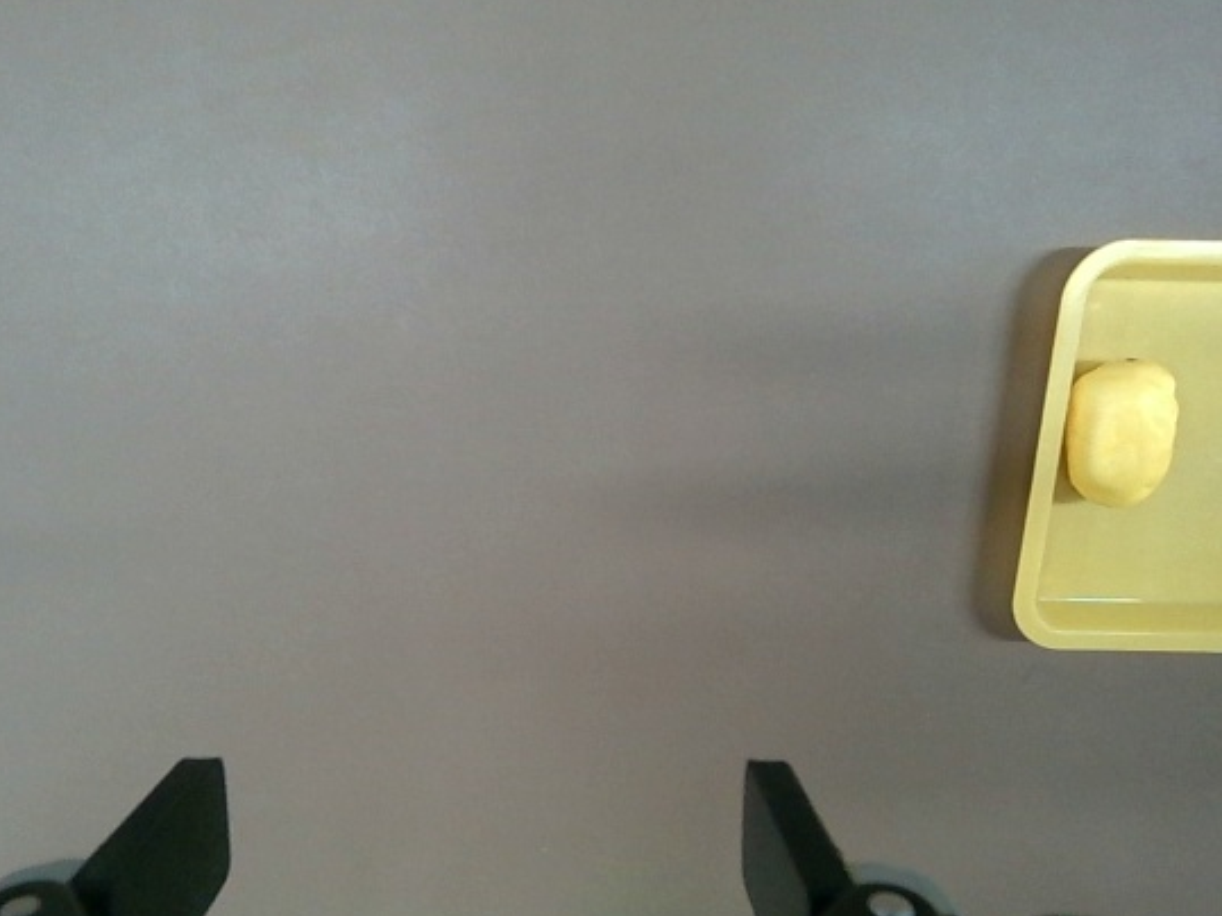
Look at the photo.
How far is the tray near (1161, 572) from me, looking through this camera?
Around 585 mm.
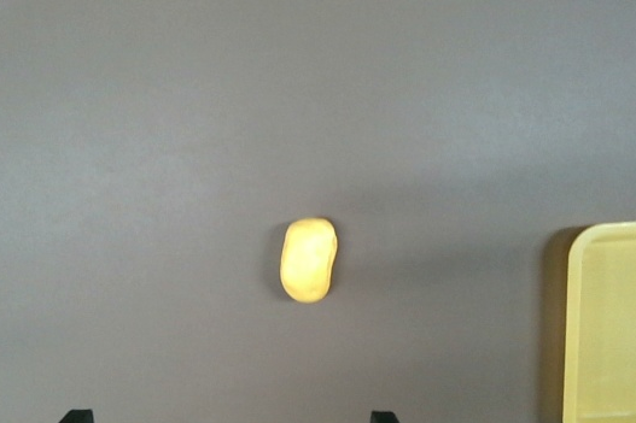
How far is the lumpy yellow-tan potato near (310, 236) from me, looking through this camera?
Around 492 mm.
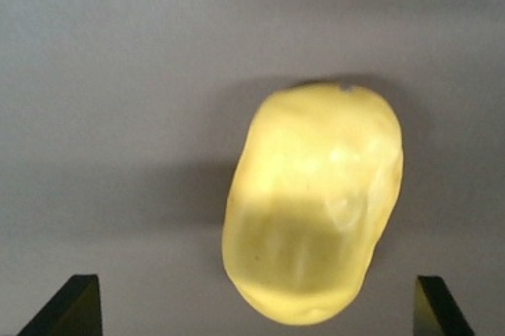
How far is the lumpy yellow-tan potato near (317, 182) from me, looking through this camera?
Around 174 mm.
